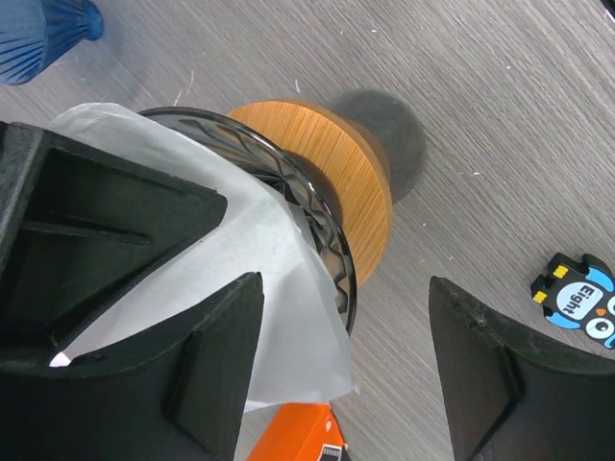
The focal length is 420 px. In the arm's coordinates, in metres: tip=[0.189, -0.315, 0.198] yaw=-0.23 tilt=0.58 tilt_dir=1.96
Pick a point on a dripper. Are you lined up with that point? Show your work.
Dripper: pixel (353, 192)
Where the gripper would land: (376, 242)
Gap right in the picture ≈ -0.010 m
Gap up in the picture ≈ 0.022 m
Picture right, in the arm's axes = (cos(yaw), sin(yaw)) = (cos(-0.23), sin(-0.23)) = (0.974, -0.228)
Picture up, in the arm's axes = (-sin(yaw), cos(yaw)) = (0.228, 0.974)
Move = gap right * picture right + gap up * picture up = -0.010 * (0.974, -0.228) + 0.022 * (0.228, 0.974) = (-0.005, 0.024) m
Target = tip + move = (0.189, -0.315) + (-0.005, 0.024) = (0.184, -0.291) m
Length of the move = sqrt((-0.005)^2 + 0.024^2) = 0.025 m
Lined up (within 0.02 m)? 0.025 >= 0.02, so no
